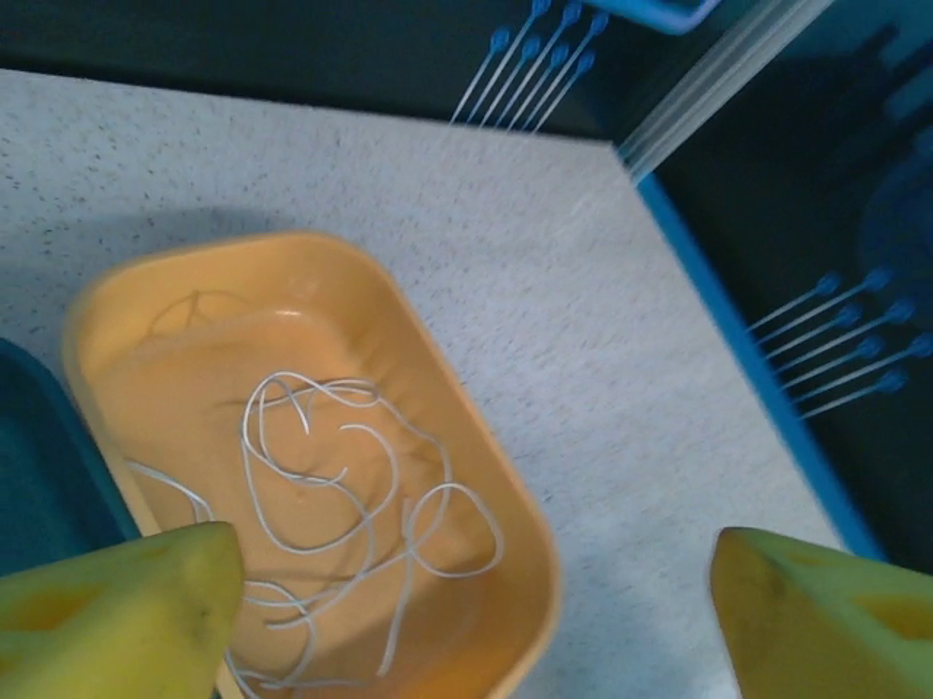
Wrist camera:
The orange plastic tray near (172, 335) must be brought in line with the gripper. Does it move left or right in the image? right
For moving the orange plastic tray near (172, 335) to the dark teal plastic tray near (63, 508), state the direction in the image: up or down. down
To back off from the dark teal plastic tray near (63, 508), should the gripper slide right or left? right
